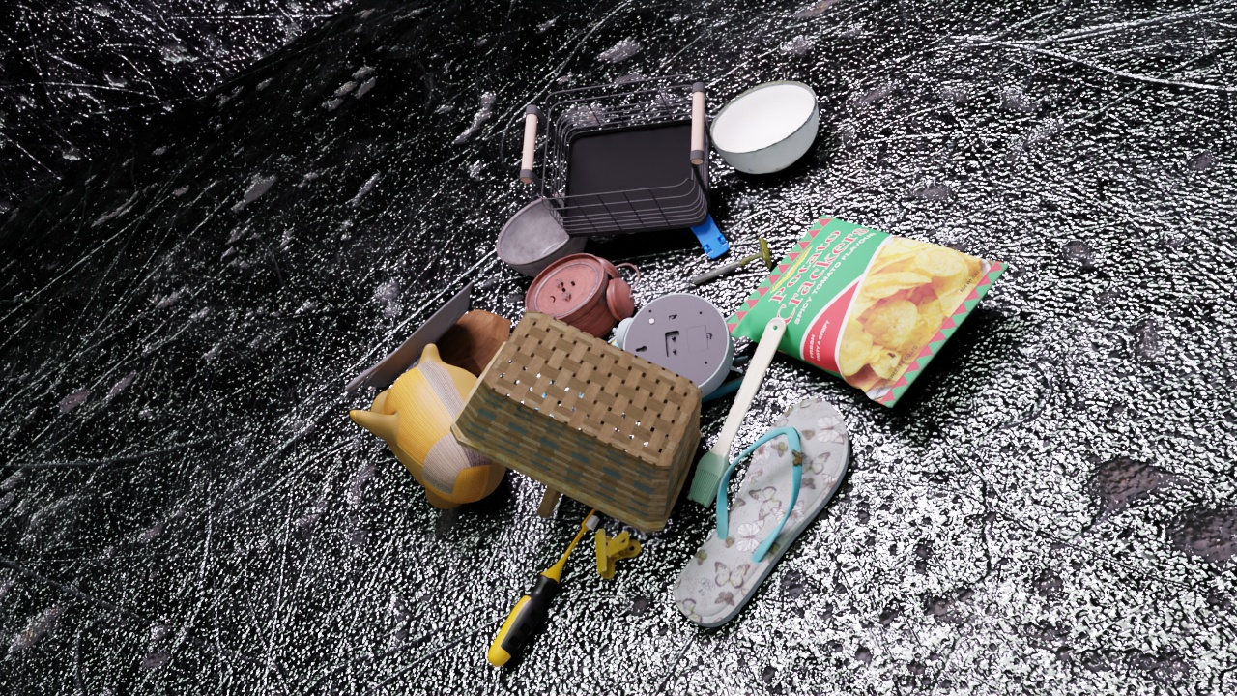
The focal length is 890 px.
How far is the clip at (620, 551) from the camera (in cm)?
93.7
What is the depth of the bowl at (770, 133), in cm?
124.6
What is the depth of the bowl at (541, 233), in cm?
131.2
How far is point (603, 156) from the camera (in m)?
1.110
